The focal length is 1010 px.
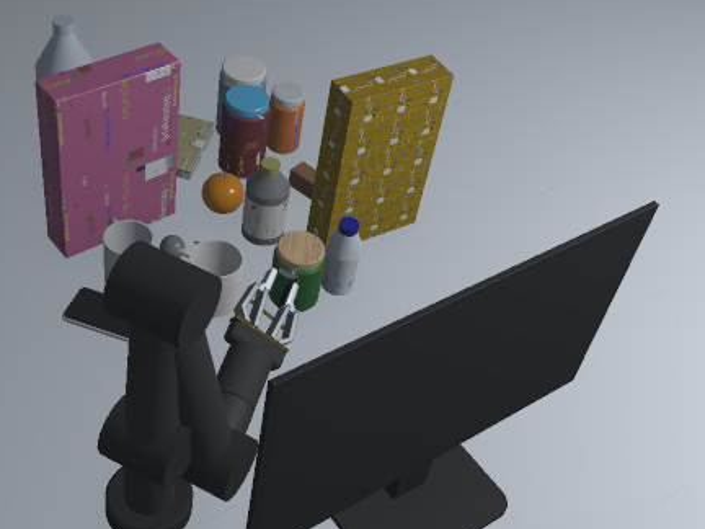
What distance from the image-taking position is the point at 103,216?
1.53 metres

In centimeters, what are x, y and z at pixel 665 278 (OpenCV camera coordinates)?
(52.8, 2.3, 171.5)

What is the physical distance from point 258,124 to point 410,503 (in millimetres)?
674

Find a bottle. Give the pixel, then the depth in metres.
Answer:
(265,204), 1.560 metres

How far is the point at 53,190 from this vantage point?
146.6 cm

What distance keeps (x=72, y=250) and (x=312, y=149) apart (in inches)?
19.29

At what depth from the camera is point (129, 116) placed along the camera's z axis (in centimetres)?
143.7

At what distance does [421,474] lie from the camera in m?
1.32

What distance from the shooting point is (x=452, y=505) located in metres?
1.33

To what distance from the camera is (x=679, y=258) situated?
1.76 m

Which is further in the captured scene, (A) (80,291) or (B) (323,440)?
(A) (80,291)

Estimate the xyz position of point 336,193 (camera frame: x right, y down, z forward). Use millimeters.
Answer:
(-24, -109, 1540)

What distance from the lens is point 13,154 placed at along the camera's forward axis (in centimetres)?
168.6

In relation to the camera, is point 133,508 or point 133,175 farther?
point 133,175

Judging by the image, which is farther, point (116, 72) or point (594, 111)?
point (594, 111)

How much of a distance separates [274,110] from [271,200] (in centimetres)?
23.9

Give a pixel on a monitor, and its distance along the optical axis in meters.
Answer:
(428,407), 1.156 meters

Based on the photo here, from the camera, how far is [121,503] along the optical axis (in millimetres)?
1226

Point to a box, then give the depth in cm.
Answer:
(108, 144), 144.4 cm

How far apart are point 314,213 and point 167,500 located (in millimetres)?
567
